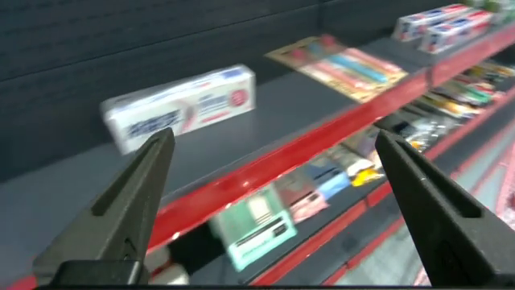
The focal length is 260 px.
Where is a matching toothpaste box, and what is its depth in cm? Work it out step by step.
Location: (181, 105)
Opposite edges: (173, 81), (190, 131)
Apparent size = √((190 − 173)² + (131 − 81)²) = 53 px
True size ≈ 7.2 cm
Depth = focal length × true size / apparent size = 260 × 7.2 / 53 = 35.3 cm
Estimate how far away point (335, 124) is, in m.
0.388
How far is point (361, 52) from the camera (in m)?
0.557
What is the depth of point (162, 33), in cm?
49.5
